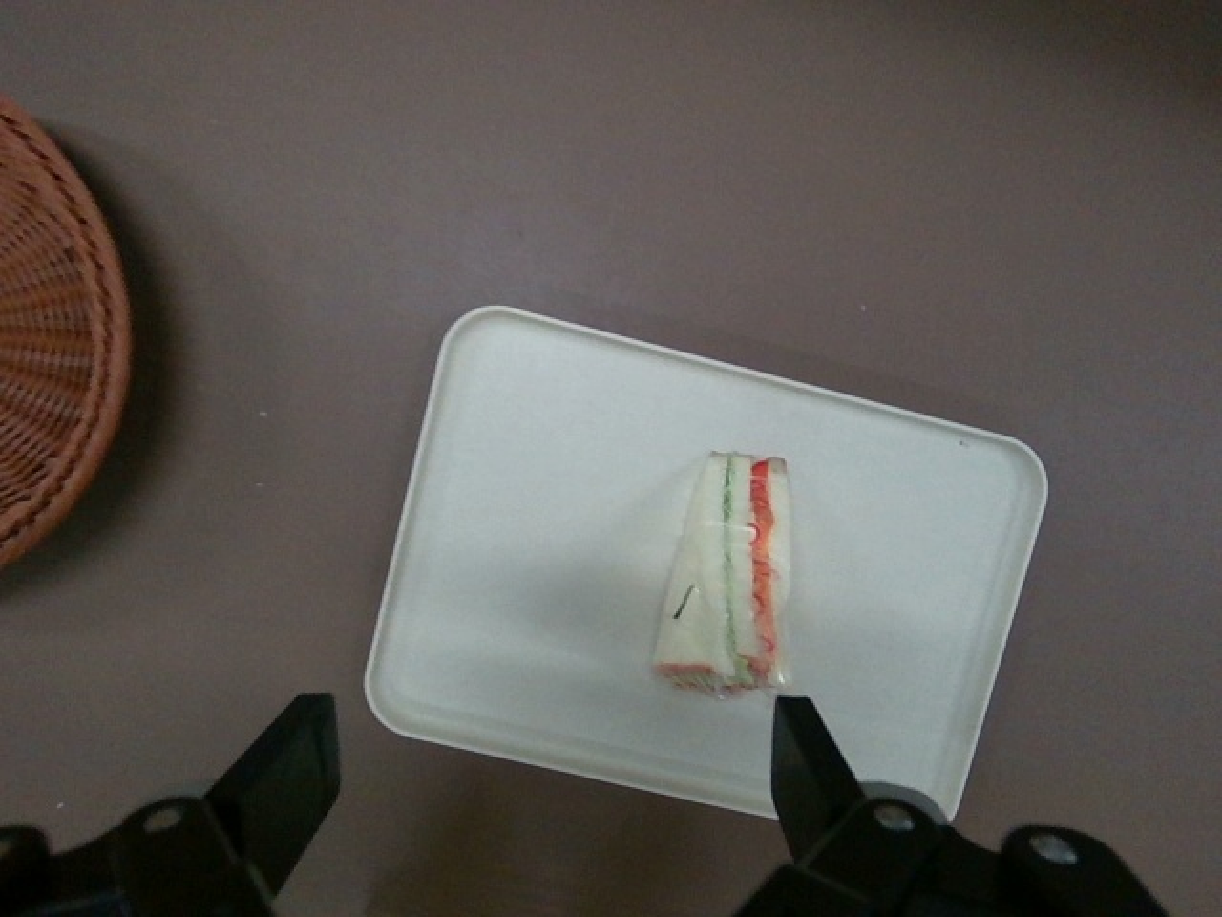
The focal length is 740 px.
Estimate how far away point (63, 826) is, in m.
0.452
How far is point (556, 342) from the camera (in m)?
0.443
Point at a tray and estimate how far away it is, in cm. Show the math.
Location: (514, 480)
Edges: (403, 510), (1002, 651)
Span in pixels = sqrt((1002 - 403)^2 + (651 - 510)^2) = 615 px
True span: about 37.9 cm
Depth = focal length * true span / span in pixels = 740 * 37.9 / 615 = 45.6 cm
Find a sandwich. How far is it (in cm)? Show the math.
Location: (726, 572)
Edges: (717, 694), (732, 454)
Span in pixels = sqrt((732 - 717)^2 + (694 - 454)^2) = 240 px
True span: about 13.7 cm
Depth = focal length * true span / span in pixels = 740 * 13.7 / 240 = 42.2 cm
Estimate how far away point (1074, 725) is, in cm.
46.8
